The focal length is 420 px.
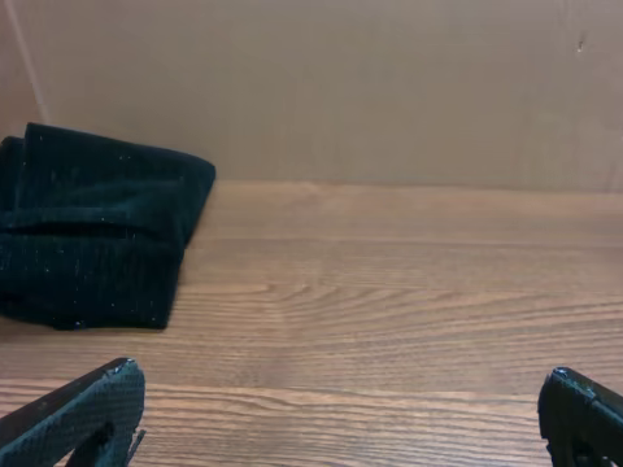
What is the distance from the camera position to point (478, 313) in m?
0.361

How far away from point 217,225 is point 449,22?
37.0 centimetres

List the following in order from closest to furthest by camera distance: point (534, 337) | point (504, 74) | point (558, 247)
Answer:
point (534, 337) < point (558, 247) < point (504, 74)

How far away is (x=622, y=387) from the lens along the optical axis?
288 millimetres

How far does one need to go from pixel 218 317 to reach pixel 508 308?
256mm

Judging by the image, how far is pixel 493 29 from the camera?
0.497 metres

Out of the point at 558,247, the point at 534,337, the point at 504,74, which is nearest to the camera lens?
the point at 534,337

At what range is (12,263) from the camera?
13.88 inches

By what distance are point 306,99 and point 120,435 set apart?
1.696ft

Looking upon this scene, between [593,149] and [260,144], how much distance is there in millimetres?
465

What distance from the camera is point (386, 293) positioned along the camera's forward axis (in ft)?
1.273

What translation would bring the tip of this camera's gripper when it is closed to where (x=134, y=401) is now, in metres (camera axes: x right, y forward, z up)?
(-0.046, 0.001, -0.003)

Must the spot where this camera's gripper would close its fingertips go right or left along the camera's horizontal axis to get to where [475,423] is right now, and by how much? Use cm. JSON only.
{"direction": "right", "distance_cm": 10.2}

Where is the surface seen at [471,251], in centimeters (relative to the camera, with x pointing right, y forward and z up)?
(17.5, 44.7, -1.9)

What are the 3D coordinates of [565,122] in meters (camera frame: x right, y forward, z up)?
(0.343, 0.541, 0.150)

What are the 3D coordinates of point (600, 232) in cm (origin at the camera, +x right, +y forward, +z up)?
(34.7, 47.7, 0.1)

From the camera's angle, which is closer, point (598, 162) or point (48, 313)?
point (48, 313)

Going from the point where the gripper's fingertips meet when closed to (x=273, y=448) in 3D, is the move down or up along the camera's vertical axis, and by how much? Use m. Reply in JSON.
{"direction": "down", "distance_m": 0.098}

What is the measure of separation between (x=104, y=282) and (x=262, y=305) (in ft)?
0.420

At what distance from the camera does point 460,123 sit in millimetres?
554

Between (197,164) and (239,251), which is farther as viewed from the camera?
(197,164)

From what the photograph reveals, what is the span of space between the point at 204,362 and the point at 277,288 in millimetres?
100

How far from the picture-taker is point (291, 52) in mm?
531

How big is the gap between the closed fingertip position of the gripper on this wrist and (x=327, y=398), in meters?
0.211

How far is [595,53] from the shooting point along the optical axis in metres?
0.500

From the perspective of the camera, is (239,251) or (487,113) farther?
(487,113)

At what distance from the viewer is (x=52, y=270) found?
1.148 feet
